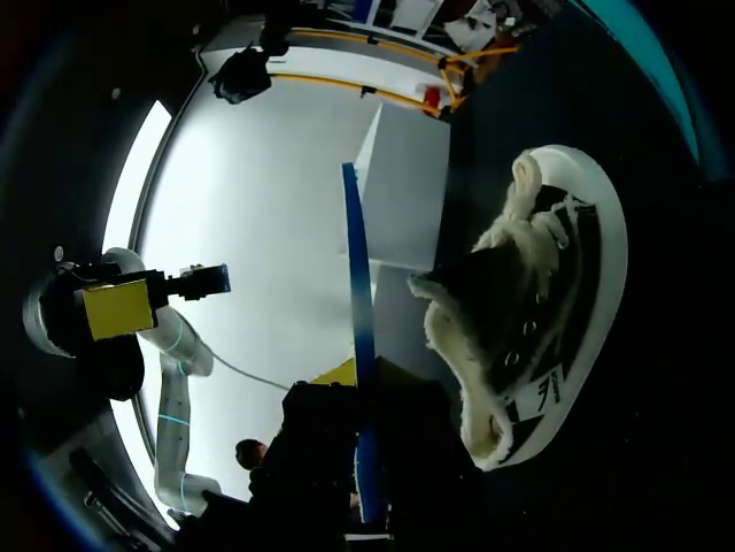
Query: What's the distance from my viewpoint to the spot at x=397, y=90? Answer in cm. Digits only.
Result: 180.5
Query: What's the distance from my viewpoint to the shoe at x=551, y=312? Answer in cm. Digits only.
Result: 10.0
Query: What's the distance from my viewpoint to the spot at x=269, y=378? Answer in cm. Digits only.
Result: 145.1
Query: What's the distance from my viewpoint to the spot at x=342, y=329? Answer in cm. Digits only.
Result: 158.3
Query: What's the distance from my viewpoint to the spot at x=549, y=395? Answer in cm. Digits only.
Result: 9.9
